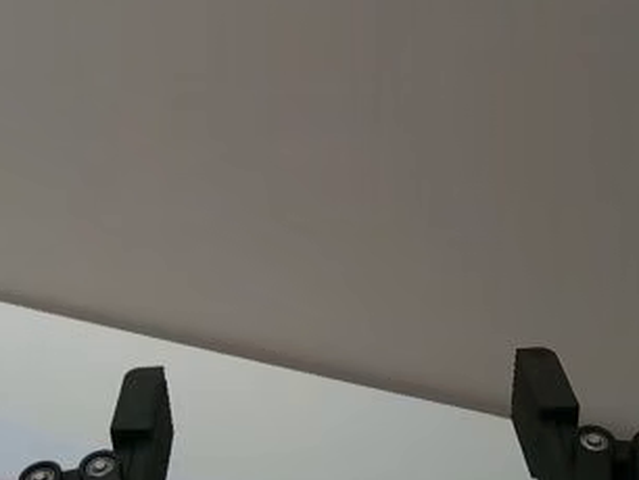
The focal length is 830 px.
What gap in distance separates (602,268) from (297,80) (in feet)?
0.584

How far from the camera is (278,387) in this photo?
480mm

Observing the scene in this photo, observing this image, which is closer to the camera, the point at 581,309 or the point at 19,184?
the point at 581,309

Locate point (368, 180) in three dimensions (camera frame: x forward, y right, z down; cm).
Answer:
(42.9, 2.6, -3.1)

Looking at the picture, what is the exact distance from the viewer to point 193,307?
510mm

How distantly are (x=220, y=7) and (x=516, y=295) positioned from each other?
0.213 metres

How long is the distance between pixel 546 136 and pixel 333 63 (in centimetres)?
11.1

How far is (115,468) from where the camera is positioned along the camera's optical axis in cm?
14.3

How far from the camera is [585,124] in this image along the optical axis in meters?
0.374

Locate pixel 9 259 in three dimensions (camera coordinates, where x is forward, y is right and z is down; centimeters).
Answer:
(55.0, -20.6, 1.3)

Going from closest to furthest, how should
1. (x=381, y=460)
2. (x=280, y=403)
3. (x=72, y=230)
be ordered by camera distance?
(x=381, y=460) < (x=280, y=403) < (x=72, y=230)

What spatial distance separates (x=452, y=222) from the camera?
42.1cm

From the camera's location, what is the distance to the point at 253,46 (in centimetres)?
42.2

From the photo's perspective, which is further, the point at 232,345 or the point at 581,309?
the point at 232,345

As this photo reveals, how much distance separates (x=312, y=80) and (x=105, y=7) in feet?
0.416

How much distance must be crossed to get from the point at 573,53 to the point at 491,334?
15.5 cm

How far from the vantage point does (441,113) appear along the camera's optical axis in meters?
0.399

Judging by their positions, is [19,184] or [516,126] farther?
[19,184]

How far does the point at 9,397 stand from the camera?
45.9 cm

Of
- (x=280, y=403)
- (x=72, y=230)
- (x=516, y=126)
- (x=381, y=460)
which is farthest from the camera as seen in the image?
(x=72, y=230)

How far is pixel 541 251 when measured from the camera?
0.408 m

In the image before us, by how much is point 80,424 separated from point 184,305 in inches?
3.89

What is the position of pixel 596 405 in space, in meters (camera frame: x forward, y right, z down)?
(0.431, 0.143, 0.085)
